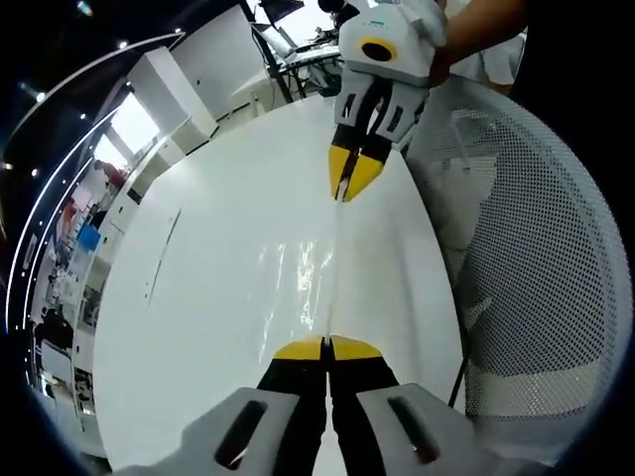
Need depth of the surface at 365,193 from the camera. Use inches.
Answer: 12.2in.
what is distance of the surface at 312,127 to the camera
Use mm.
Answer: 491mm.
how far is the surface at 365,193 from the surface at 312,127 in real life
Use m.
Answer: 0.300m.
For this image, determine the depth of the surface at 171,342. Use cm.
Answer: 27.5cm.
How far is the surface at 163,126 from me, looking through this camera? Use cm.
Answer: 279.2cm.
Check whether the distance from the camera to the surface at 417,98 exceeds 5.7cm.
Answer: Yes.
